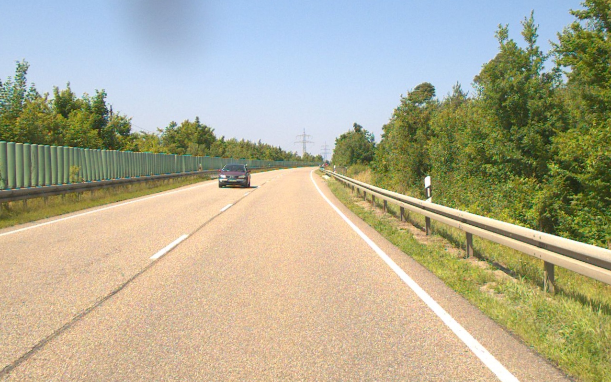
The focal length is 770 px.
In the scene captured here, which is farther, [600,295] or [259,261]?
[259,261]

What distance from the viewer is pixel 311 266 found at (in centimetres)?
1148

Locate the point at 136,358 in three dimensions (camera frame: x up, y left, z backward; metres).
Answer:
(-1.25, 1.32, -6.09)

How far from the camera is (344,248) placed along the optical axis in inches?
546

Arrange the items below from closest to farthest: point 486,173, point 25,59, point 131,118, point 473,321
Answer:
point 473,321
point 486,173
point 25,59
point 131,118

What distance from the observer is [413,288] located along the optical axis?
377 inches

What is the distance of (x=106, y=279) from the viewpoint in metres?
9.98

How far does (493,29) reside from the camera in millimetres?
21763

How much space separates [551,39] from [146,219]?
424 inches

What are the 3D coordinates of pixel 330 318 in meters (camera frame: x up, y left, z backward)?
(-1.19, -0.25, -7.63)

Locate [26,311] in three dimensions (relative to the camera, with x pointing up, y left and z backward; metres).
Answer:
(-1.16, 2.83, -7.86)

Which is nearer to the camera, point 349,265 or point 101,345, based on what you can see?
point 101,345

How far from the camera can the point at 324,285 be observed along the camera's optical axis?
978 centimetres

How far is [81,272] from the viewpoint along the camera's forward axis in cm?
1066

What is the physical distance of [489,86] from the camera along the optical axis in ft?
71.1

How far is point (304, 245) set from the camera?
14248 millimetres

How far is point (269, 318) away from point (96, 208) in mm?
17859

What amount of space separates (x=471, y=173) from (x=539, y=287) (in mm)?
16978

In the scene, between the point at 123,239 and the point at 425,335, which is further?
the point at 123,239

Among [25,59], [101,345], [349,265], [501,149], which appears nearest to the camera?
[101,345]

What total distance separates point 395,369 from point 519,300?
3.60 m

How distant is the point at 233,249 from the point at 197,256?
3.39 feet

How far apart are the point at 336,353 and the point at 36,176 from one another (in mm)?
19156
